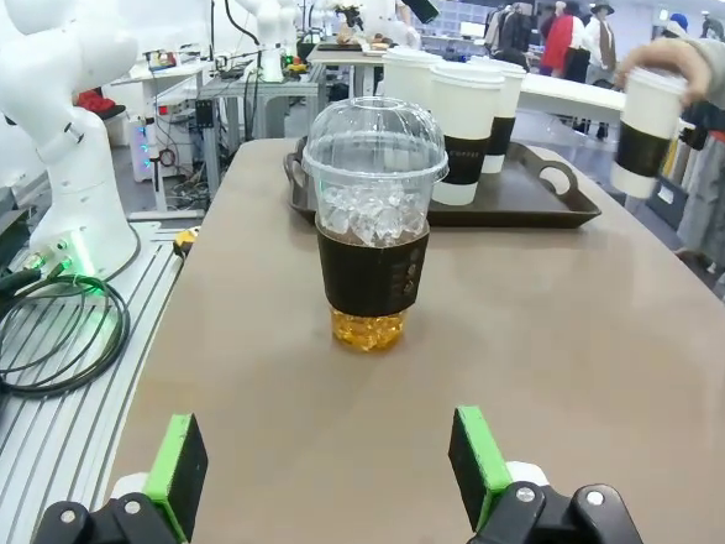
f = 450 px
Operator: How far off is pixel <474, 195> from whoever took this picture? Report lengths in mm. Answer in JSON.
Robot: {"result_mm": 580}
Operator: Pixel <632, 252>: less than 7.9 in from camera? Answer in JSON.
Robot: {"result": false}
